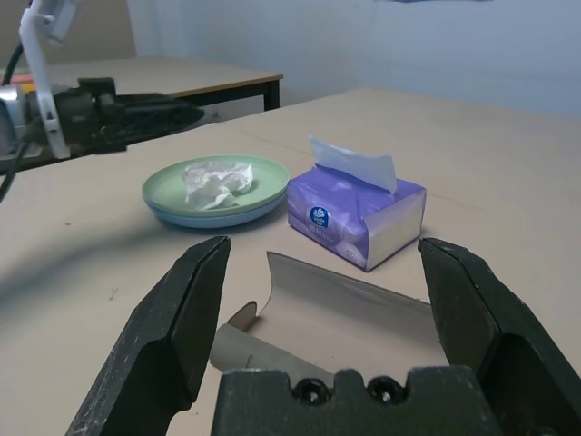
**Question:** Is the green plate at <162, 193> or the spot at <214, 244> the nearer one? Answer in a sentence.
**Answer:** When the green plate at <162, 193> and the spot at <214, 244> are compared by distance to the camera, the closer is the spot at <214, 244>.

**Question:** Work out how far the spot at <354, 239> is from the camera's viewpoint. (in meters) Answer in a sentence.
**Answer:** The spot at <354, 239> has a depth from the camera of 0.34 m.

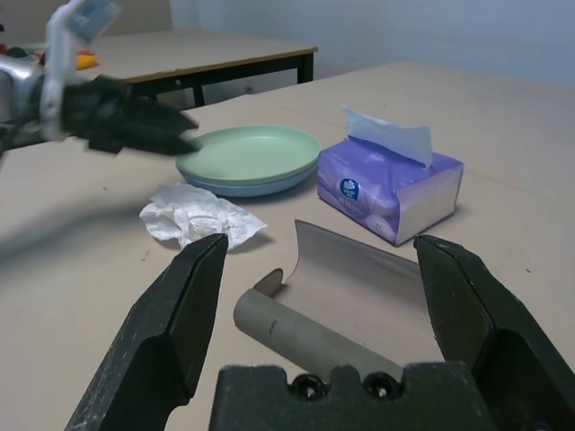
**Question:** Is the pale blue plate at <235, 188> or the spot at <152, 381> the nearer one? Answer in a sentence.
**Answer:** When the pale blue plate at <235, 188> and the spot at <152, 381> are compared by distance to the camera, the closer is the spot at <152, 381>.

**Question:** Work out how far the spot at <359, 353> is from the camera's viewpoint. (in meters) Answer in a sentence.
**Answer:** The spot at <359, 353> has a depth from the camera of 0.21 m.

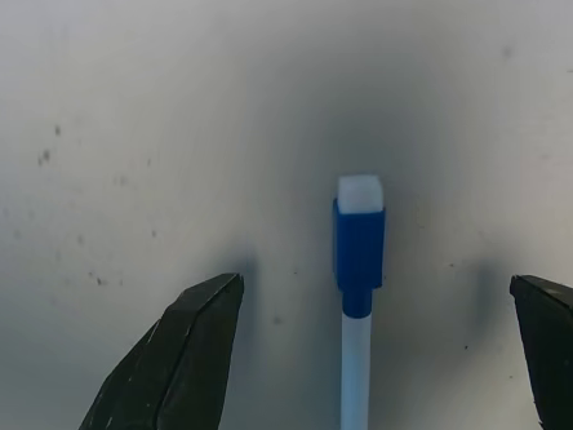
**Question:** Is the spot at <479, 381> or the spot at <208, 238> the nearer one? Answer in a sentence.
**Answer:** When the spot at <479, 381> and the spot at <208, 238> are compared by distance to the camera, the closer is the spot at <208, 238>.

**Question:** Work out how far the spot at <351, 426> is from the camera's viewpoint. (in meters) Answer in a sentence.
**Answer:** The spot at <351, 426> has a depth from the camera of 0.16 m.

